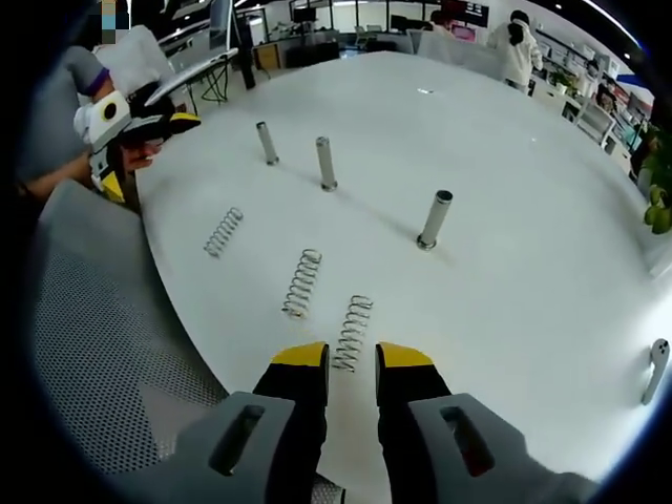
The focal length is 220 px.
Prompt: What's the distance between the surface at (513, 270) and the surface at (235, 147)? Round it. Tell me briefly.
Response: Around 39 centimetres.

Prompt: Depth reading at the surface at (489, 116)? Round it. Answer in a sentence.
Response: It's 33 centimetres away.

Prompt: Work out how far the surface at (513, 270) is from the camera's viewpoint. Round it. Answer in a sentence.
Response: The depth is 15 centimetres.

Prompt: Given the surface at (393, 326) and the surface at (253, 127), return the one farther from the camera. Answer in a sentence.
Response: That would be the surface at (253, 127).

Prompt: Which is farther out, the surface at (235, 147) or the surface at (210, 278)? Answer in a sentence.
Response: The surface at (235, 147) is more distant.

